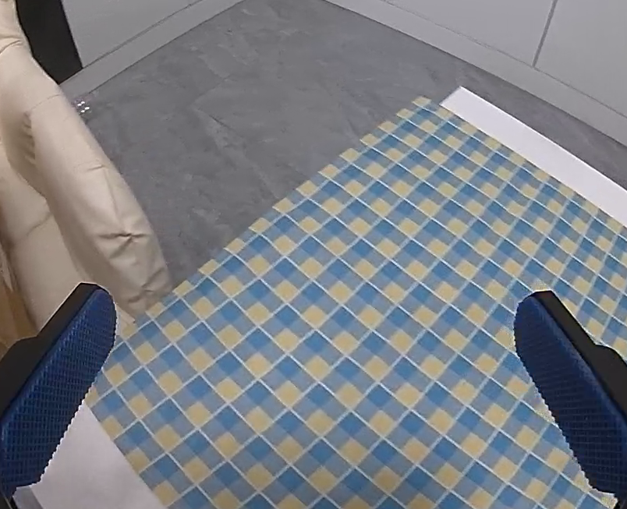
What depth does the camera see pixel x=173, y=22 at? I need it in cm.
122.0cm
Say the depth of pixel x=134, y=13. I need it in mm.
1097mm
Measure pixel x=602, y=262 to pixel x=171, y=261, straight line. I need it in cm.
74.8cm
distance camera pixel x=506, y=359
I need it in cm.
32.9cm
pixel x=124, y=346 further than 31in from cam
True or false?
false
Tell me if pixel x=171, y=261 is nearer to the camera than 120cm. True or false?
true
